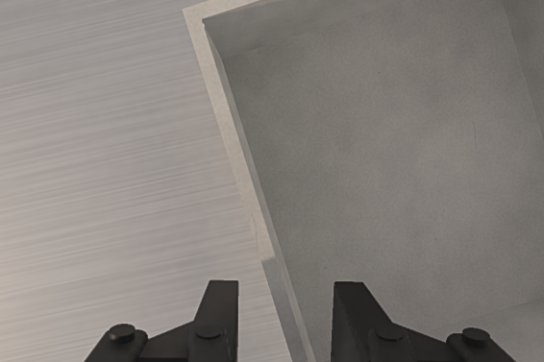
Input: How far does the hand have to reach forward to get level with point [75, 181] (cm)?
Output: 7.6 centimetres
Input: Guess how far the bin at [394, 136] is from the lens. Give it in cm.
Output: 20.0 centimetres
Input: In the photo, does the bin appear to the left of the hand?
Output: no
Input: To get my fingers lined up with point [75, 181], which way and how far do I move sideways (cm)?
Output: left by 6.9 centimetres
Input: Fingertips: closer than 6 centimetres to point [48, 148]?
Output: no
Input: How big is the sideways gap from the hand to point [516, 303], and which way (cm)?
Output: right by 8.3 centimetres
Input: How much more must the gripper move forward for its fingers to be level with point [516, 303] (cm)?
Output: 6.2 centimetres
